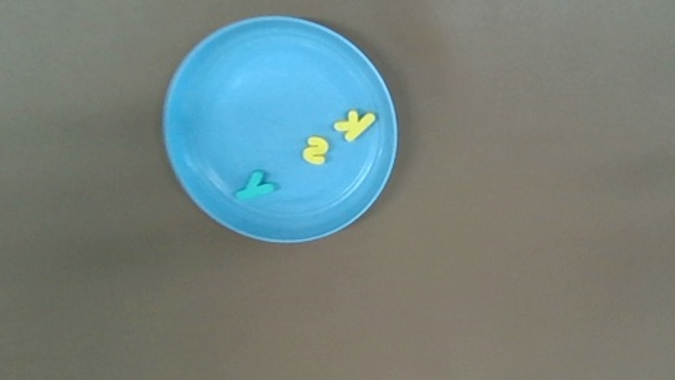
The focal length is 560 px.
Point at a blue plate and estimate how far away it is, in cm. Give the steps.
Pixel: (267, 86)
Opposite edges: (164, 129), (396, 129)
Span in the image = 396 - 164 = 232 px
Actual span ≈ 19.8 cm
Depth = focal length · actual span / span in the image = 560 · 19.8 / 232 = 47.8 cm
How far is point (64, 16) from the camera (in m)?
0.465
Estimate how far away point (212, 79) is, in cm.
47.8
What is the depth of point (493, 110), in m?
0.519
